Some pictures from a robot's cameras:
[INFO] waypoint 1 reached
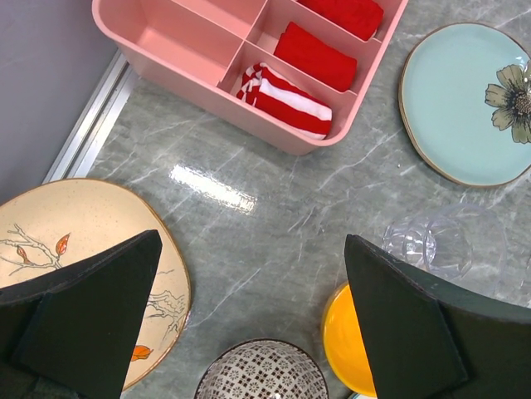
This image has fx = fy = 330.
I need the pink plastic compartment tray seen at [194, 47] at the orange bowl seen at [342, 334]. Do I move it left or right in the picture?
right
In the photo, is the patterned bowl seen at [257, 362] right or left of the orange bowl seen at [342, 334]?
left
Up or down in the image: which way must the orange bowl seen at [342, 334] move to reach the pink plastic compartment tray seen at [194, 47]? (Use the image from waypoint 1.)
up
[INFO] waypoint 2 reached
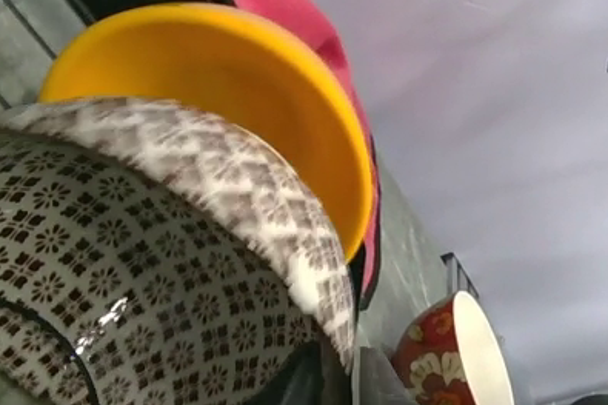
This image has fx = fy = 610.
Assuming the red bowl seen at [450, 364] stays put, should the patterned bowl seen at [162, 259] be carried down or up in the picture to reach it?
down
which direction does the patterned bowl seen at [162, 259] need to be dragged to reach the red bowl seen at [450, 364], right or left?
right
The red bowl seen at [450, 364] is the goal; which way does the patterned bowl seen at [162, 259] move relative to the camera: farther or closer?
farther
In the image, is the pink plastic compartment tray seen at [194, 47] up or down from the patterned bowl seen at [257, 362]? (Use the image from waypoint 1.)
up
